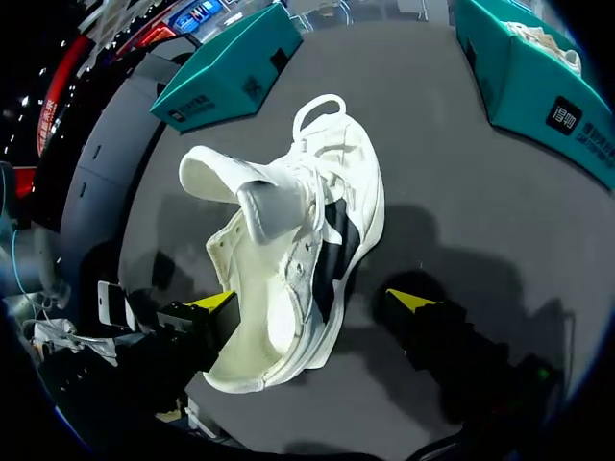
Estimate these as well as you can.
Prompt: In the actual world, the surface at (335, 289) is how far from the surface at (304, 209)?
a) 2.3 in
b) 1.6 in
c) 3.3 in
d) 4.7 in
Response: c) 3.3 in

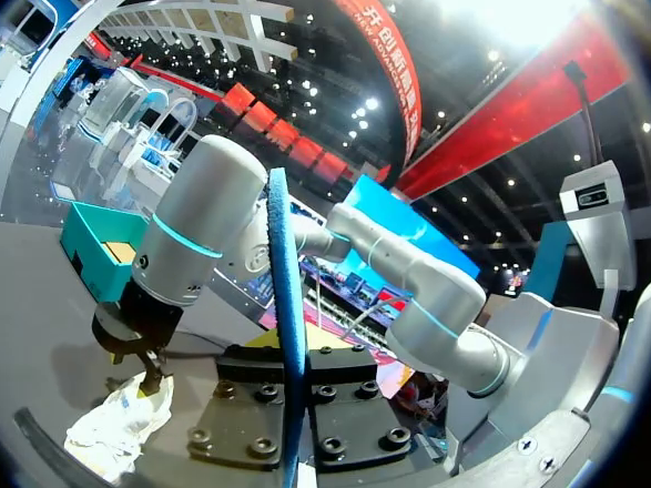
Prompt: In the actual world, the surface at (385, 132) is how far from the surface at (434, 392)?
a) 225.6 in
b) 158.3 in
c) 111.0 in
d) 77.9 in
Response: a) 225.6 in

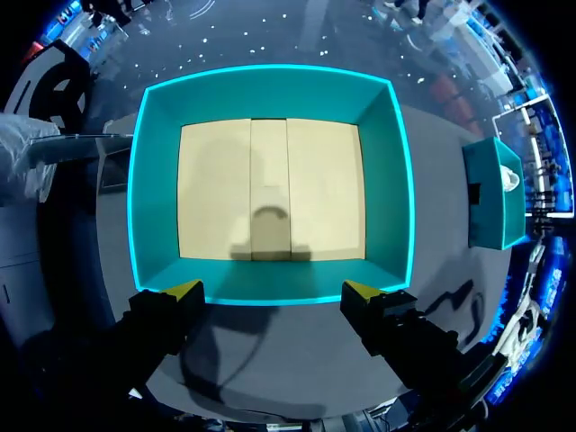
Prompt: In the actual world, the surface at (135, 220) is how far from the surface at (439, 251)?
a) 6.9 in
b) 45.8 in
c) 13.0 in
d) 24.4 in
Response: d) 24.4 in

